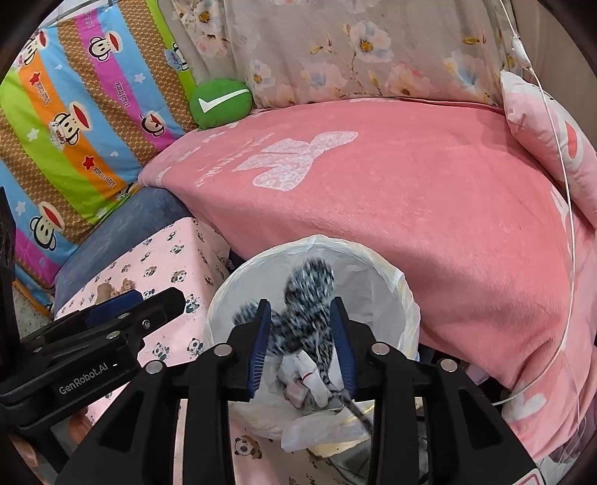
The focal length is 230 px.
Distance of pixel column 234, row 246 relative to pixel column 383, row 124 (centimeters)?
49.8 centimetres

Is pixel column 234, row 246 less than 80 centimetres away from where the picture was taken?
Yes

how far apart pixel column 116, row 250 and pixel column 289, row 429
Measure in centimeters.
79.9 centimetres

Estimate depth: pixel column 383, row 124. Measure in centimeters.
49.3 centimetres

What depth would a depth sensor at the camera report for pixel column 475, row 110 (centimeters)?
46.5 centimetres

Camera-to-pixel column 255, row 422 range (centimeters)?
16.7 centimetres

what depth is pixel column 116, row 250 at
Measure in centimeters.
62.1 centimetres

